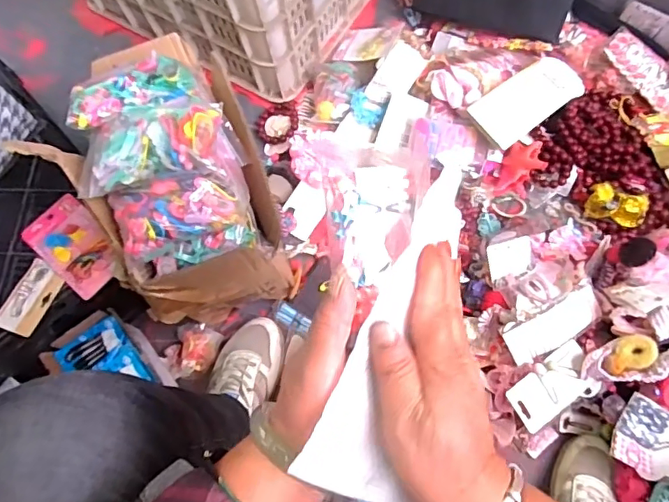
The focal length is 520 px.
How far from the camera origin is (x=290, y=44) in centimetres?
86.9

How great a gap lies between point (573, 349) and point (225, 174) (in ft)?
1.711

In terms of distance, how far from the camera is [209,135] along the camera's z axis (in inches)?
22.96

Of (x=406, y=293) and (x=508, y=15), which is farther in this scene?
(x=508, y=15)

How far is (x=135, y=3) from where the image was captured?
3.152ft

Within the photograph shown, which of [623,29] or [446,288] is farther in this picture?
[623,29]

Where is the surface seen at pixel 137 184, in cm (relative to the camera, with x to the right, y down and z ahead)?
(-21.3, -7.2, 58.3)

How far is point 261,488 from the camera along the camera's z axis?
0.947ft

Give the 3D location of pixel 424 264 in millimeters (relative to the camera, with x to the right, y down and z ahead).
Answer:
(55, 8, 312)

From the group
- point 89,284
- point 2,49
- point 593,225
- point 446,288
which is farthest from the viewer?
point 2,49

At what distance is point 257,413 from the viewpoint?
1.042 feet

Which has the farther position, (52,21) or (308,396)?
(52,21)

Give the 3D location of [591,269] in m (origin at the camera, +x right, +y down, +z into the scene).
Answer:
(0.379, 0.028, 0.745)

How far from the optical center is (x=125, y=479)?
1.149 ft

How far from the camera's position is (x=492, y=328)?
77.6 cm

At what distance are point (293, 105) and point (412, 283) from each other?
2.349 feet

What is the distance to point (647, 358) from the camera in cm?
67.4

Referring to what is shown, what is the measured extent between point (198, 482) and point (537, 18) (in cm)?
93.9

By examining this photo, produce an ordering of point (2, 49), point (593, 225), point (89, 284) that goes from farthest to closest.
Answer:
point (2, 49), point (593, 225), point (89, 284)

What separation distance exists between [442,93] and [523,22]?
0.240 metres

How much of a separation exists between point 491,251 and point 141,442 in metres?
0.552

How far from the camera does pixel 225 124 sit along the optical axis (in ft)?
2.132

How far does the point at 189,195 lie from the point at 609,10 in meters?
0.842
